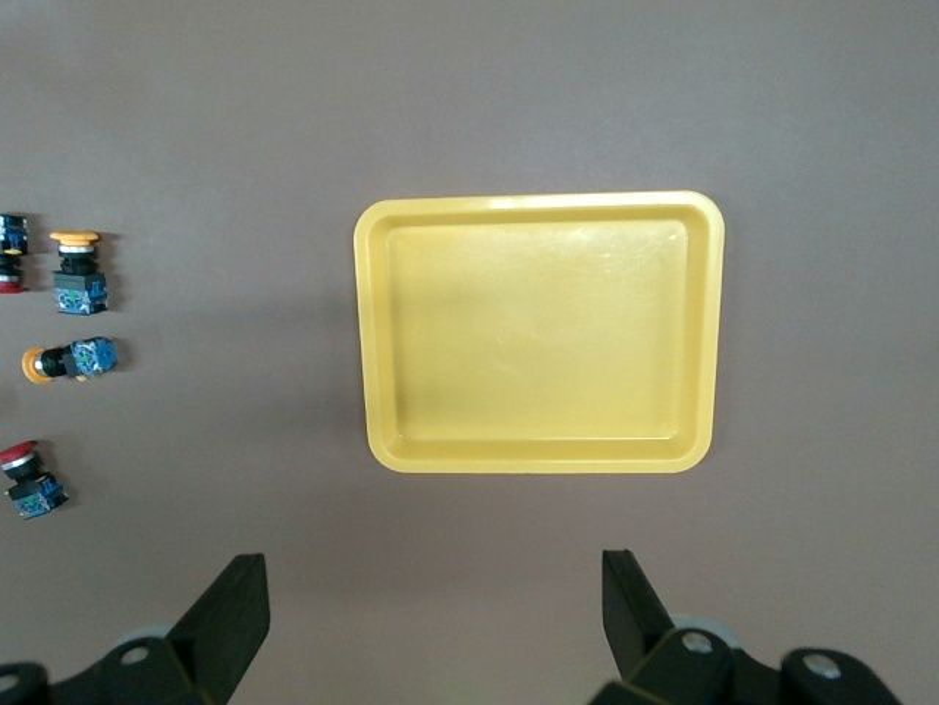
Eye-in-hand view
Would you mind estimating how wide the yellow tray is? Report lengths in centimetres.
about 33.3 cm
